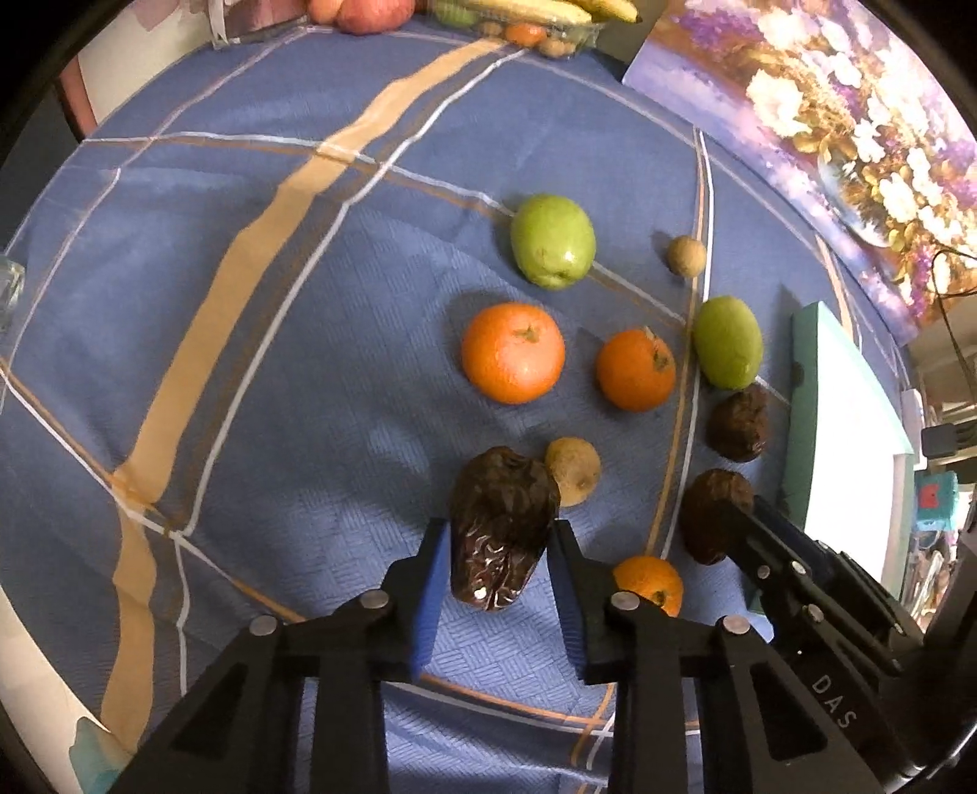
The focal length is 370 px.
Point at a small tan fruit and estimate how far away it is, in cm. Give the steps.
Location: (573, 472)
Edges: (563, 437), (587, 499)
Size in pixels = sqrt((587 - 563)**2 + (499 - 437)**2) = 66 px
True size ~ 2.8 cm
Depth = focal length * true size / size in pixels = 370 * 2.8 / 66 = 15.7 cm
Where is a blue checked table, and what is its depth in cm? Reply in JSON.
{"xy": [245, 379], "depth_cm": 13.8}
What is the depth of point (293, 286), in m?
0.15
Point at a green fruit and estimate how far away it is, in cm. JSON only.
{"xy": [553, 240], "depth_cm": 14.9}
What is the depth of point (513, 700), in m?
0.14
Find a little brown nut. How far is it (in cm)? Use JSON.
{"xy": [686, 255], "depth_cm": 18.4}
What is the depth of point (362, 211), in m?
0.16
